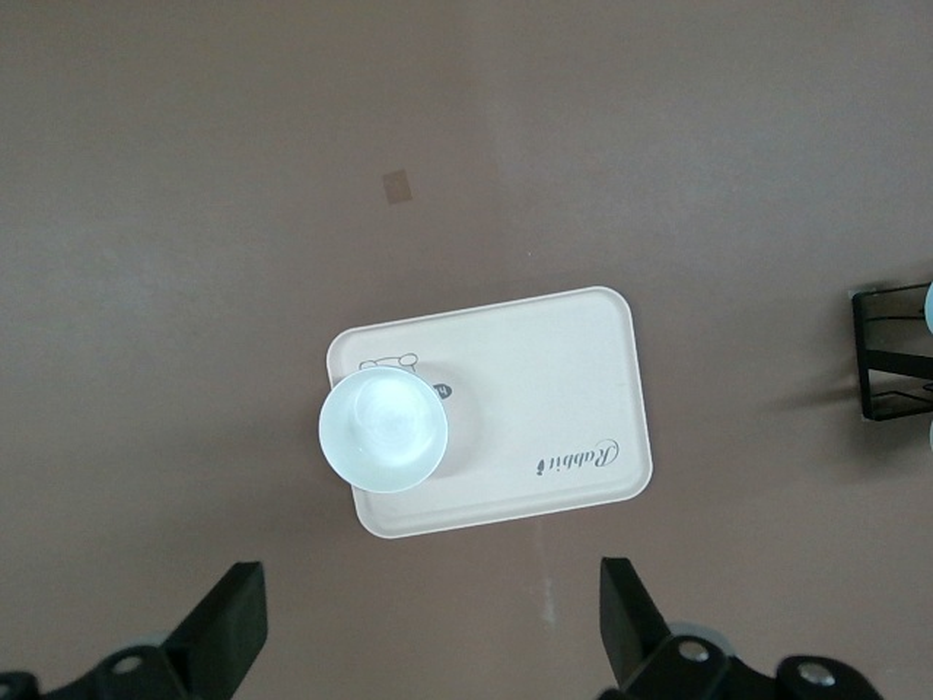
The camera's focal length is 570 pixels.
What's the depth of the tray at (535, 379) in this frame?
A) 28.4 centimetres B) 40.3 centimetres C) 57.1 centimetres
C

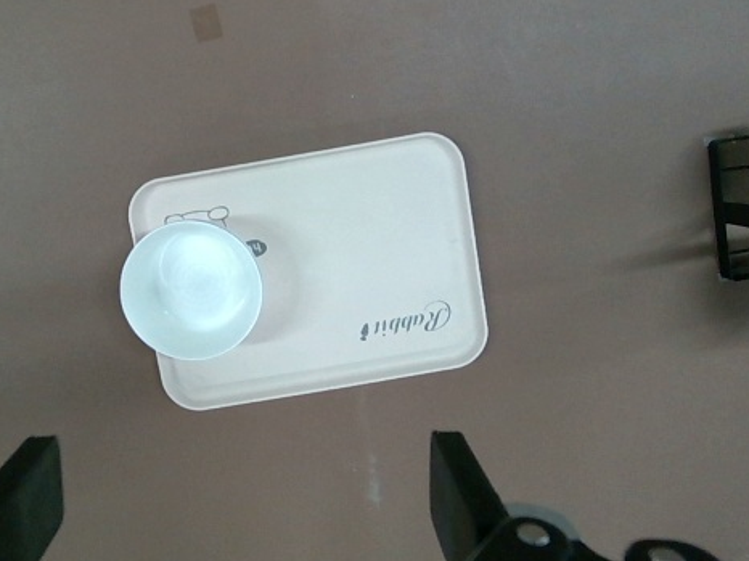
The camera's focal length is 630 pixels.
What's the depth of the tray at (359, 235) in this frame?
A) 119.1 centimetres B) 27.4 centimetres C) 13.2 centimetres D) 57.1 centimetres
D

